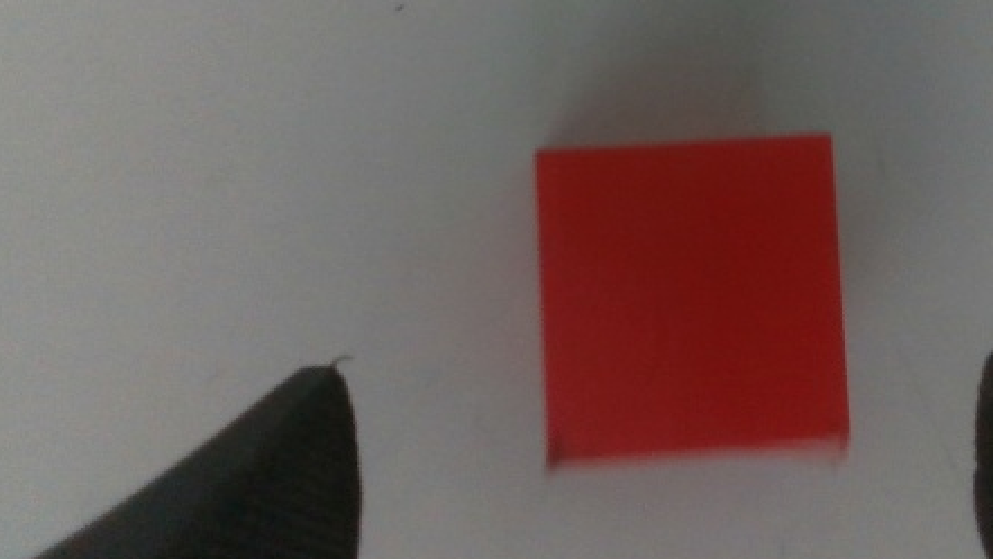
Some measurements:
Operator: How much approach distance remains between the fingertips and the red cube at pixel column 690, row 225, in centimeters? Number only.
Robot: 4.9
